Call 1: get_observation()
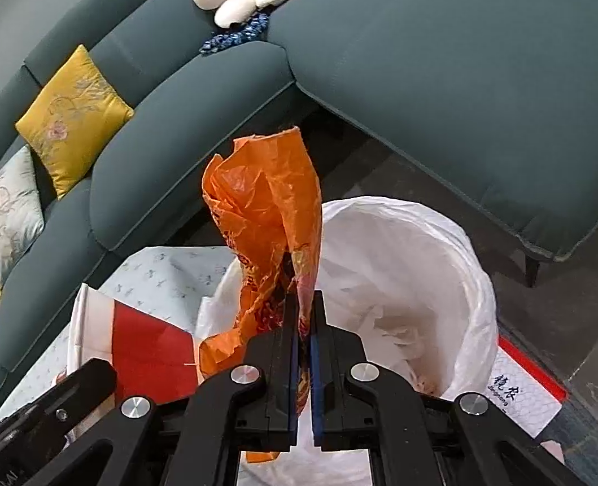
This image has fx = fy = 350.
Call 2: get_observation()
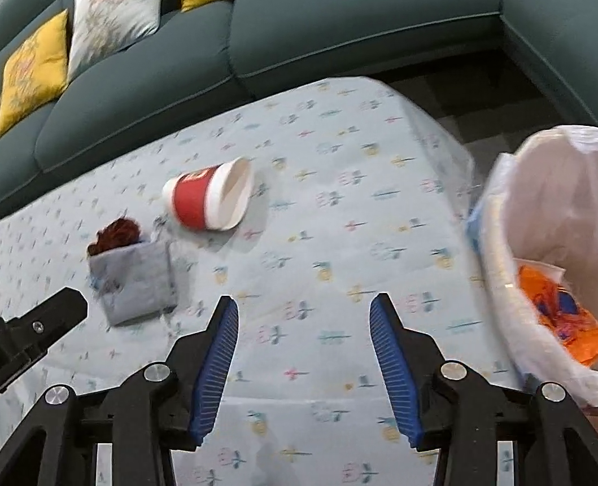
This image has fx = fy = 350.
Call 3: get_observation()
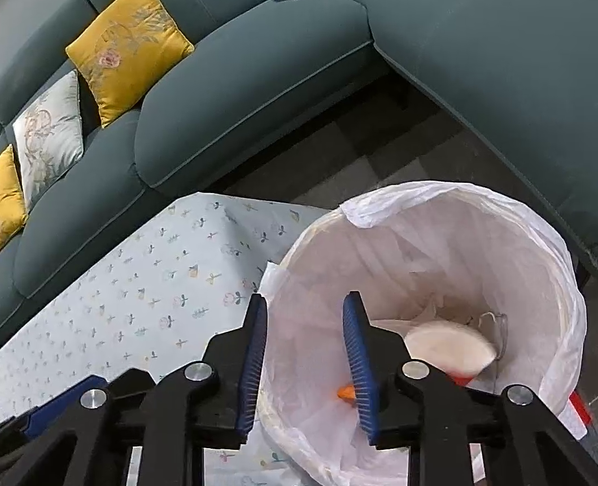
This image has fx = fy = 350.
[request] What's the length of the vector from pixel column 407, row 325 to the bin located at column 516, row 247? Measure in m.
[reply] Close to 0.183 m.
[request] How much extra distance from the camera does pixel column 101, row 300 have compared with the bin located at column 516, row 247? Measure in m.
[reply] Roughly 0.234 m.
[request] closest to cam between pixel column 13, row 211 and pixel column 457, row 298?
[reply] Pixel column 457, row 298 sits closer.
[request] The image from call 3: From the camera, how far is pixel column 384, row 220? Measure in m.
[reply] About 0.302 m from the camera.
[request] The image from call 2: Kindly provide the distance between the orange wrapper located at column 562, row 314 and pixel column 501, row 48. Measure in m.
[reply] Estimated: 0.790 m.
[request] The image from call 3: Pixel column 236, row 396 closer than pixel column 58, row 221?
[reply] yes
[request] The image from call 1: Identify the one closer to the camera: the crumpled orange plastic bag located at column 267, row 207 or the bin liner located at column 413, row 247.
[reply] The crumpled orange plastic bag is nearer.
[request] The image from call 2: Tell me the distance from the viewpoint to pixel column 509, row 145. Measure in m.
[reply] Roughly 0.794 m from the viewpoint.
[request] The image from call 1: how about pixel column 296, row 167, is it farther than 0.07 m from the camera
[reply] yes
